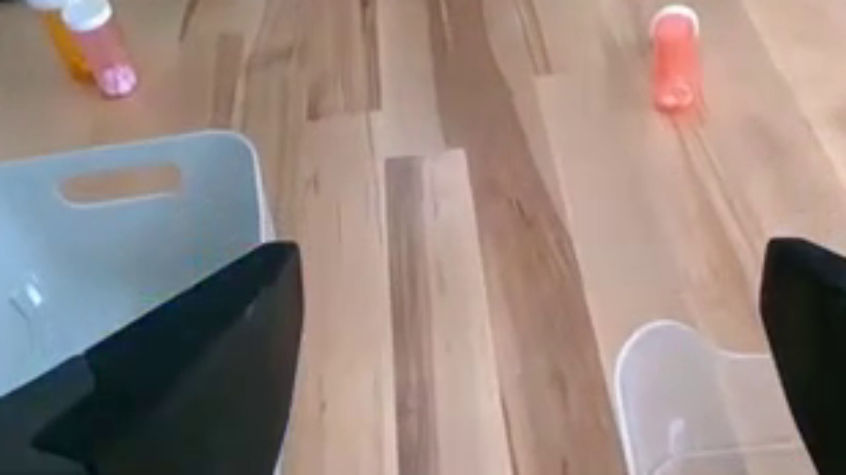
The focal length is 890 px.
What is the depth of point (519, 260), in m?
0.41
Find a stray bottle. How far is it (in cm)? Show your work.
Position in the image: (88, 15)
Edge pixels: (80, 0), (128, 95)
Size in pixels = sqrt((128 - 80)^2 + (95 - 0)^2) = 106 px
True size: about 6.5 cm
Depth = focal length * true size / size in pixels = 890 * 6.5 / 106 = 54.6 cm
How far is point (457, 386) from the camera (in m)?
0.37
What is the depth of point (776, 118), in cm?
46.3
